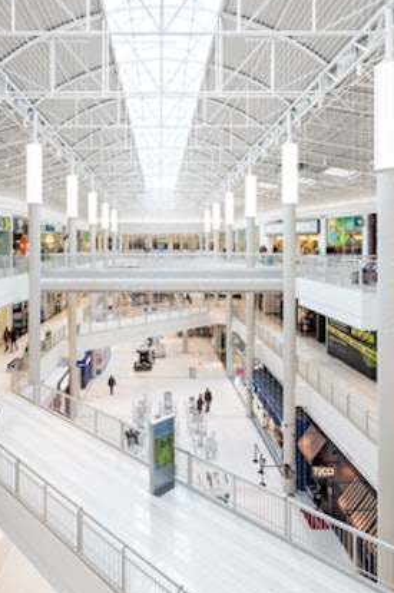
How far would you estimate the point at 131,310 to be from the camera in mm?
29336

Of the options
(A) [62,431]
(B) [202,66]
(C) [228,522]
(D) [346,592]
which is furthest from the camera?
(B) [202,66]

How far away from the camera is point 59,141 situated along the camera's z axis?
2176cm

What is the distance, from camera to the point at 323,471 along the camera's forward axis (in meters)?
16.5

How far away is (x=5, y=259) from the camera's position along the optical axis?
15637 millimetres

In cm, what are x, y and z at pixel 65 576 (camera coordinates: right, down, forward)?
(-199, 420, 743)

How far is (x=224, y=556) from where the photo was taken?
7.13 m

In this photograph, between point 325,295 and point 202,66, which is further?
point 202,66

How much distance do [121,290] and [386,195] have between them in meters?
11.7

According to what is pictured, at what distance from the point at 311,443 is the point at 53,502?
1207 centimetres

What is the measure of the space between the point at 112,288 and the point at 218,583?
13558 millimetres

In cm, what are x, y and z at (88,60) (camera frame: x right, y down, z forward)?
(-360, -780, 1562)

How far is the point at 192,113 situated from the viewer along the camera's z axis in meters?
23.8

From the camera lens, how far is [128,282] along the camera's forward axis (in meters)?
19.1

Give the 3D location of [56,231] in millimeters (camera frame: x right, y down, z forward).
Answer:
(-11023, -5128, 37494)

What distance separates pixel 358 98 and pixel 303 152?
7.87 meters

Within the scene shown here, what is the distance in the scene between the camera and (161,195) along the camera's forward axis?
51446 millimetres

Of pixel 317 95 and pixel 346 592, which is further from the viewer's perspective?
pixel 317 95

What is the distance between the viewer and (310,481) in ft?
58.0

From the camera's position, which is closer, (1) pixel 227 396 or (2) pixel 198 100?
(2) pixel 198 100

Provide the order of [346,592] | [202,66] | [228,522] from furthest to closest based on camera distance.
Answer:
[202,66] → [228,522] → [346,592]

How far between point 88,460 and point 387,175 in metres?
8.21

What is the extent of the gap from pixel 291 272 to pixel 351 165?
1046 cm
